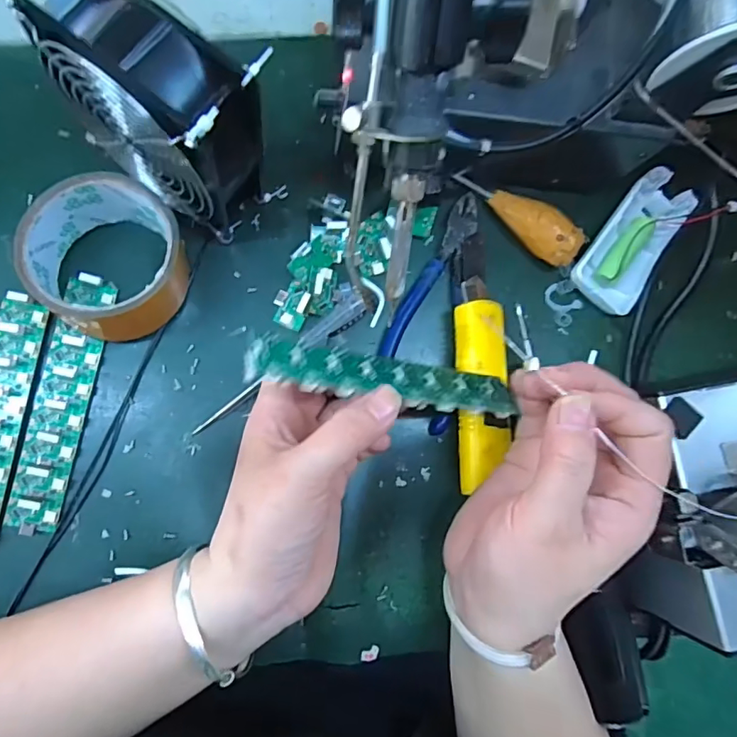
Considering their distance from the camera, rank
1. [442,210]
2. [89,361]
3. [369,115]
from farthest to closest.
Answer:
[442,210], [89,361], [369,115]

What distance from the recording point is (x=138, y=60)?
0.716 feet

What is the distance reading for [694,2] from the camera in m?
0.265

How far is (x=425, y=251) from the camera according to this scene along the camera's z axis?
1.168 ft

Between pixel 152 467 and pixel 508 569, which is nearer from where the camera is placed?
pixel 508 569

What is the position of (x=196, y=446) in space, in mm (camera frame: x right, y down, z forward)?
(-111, 49, 316)

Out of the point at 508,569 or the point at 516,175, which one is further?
the point at 516,175

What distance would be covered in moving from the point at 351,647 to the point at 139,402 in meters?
0.198

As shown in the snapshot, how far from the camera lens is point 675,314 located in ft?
1.210

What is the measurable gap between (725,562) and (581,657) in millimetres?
94

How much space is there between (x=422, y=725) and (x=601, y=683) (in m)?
0.126

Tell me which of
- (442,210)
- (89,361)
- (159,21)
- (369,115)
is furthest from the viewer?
(442,210)

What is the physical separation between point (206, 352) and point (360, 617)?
0.622 feet

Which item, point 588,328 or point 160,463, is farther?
point 588,328

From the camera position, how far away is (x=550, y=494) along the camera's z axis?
238 mm

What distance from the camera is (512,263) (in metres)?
0.363

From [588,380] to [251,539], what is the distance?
0.570ft

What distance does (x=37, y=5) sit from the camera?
216 mm

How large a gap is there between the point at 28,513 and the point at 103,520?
4.4 centimetres

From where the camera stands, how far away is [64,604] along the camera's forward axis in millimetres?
252

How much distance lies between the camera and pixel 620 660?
314 mm

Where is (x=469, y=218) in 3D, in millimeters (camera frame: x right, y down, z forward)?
(63, -99, 355)

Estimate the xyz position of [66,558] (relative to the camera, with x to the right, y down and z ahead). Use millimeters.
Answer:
(-186, 116, 295)
